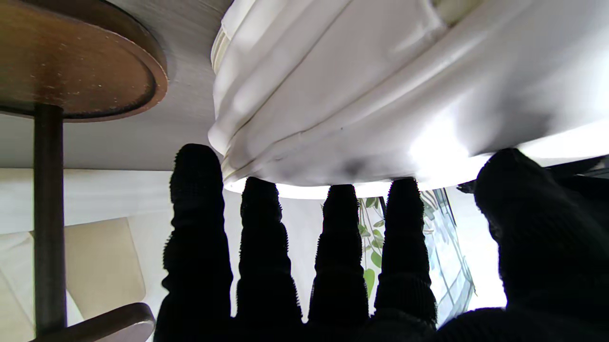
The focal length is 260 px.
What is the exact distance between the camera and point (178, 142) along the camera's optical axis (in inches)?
11.14

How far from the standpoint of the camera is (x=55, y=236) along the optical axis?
0.162 meters

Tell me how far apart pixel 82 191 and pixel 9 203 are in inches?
2.59

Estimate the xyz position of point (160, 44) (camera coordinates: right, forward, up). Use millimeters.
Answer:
(-83, 143, 69)

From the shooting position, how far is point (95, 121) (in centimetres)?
19.4

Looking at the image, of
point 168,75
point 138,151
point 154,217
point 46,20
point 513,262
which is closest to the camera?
point 513,262

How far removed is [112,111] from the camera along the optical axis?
0.619 feet

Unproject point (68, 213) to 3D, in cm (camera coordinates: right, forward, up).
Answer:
(-30.1, 31.9, -5.7)

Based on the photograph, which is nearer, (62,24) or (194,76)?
(62,24)

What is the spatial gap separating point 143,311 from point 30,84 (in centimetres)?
16.1

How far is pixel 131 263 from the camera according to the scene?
353mm

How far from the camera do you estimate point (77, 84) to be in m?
0.153

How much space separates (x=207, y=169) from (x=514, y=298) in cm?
8.7

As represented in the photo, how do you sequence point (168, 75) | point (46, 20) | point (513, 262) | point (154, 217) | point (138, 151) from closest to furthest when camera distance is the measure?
point (513, 262) → point (46, 20) → point (168, 75) → point (138, 151) → point (154, 217)

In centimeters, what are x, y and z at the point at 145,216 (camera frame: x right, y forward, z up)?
(-25.0, 39.0, -7.2)

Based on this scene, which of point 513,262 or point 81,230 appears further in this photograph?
point 81,230

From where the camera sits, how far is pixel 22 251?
0.272 m

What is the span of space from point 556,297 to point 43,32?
198mm

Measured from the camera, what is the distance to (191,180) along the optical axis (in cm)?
8.1

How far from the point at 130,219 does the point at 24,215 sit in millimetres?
108

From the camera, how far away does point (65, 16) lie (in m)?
0.109

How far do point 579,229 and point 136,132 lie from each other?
289 millimetres
